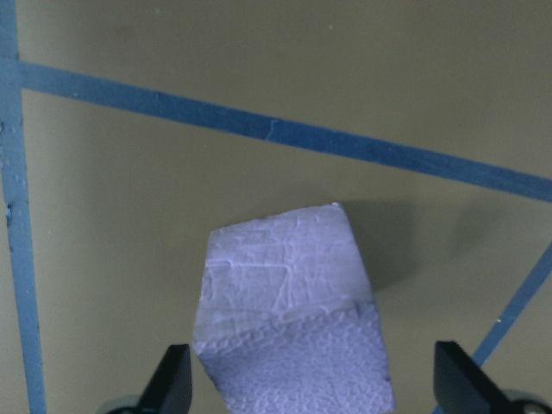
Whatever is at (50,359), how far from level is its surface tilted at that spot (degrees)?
0 degrees

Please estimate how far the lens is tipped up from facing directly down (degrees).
30 degrees

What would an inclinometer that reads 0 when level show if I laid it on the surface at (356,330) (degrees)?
2 degrees

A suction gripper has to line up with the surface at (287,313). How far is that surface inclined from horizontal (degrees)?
88 degrees

